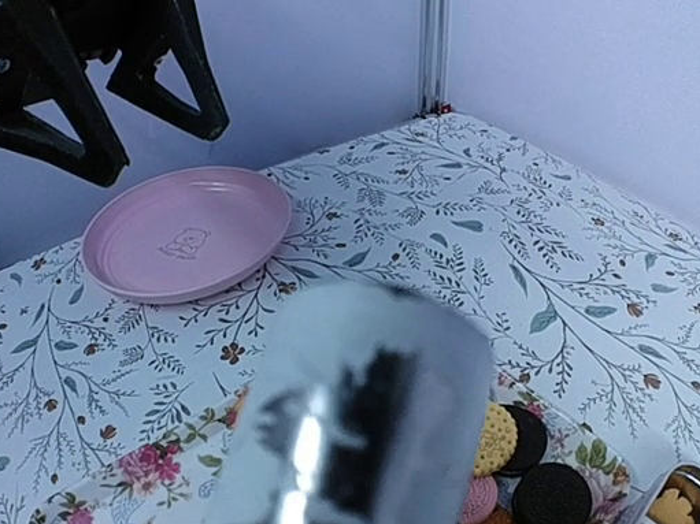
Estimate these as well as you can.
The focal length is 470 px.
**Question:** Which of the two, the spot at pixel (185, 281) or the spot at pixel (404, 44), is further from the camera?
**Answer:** the spot at pixel (404, 44)

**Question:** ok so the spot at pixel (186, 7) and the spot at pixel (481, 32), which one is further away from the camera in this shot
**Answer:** the spot at pixel (481, 32)

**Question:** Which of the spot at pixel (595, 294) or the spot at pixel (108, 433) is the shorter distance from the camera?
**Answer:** the spot at pixel (108, 433)

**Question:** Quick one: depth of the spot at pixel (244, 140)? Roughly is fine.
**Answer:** 57 centimetres

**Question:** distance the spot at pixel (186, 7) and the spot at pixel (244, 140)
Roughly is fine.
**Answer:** 39 centimetres

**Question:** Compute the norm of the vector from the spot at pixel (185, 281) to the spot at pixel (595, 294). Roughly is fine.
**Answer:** 34 centimetres

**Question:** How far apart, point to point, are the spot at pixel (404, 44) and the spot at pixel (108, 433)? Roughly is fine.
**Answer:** 62 centimetres

